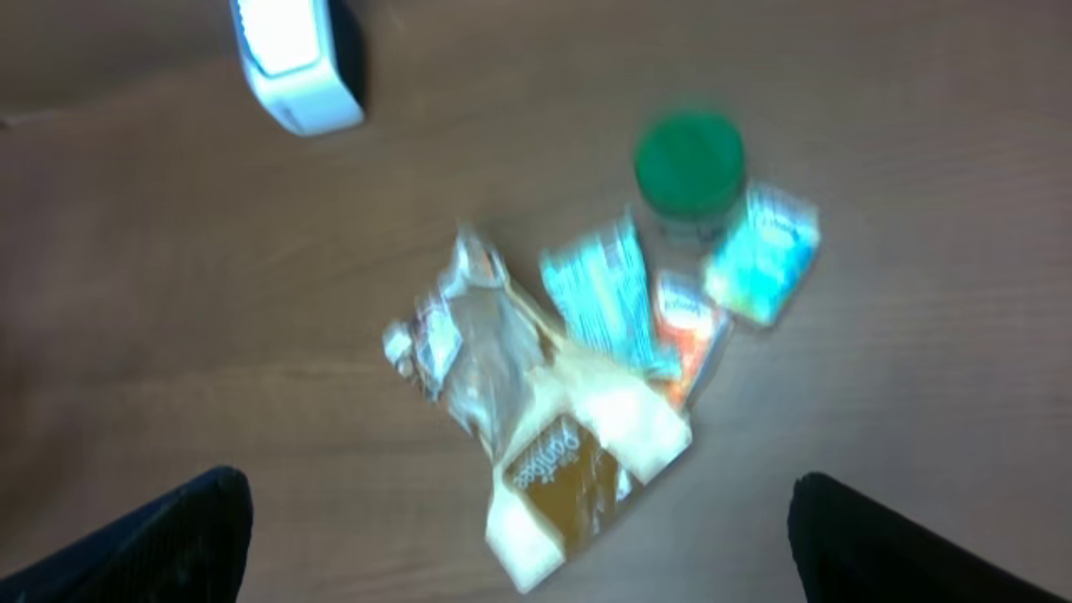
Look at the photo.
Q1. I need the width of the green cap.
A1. 6.4 cm

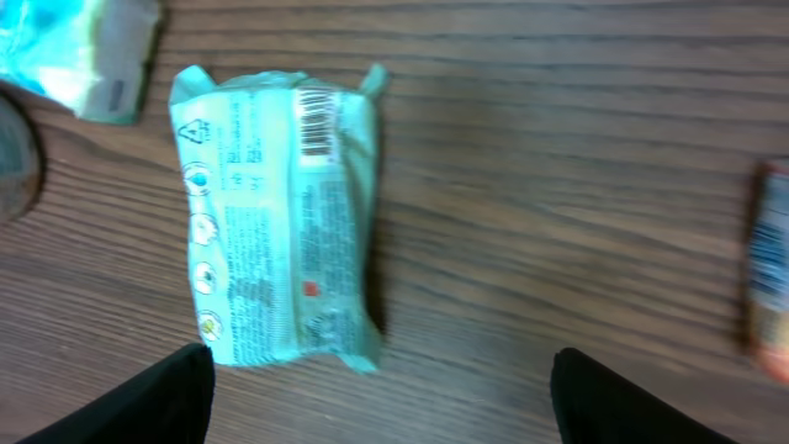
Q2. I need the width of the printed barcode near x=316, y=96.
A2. 1.1 cm

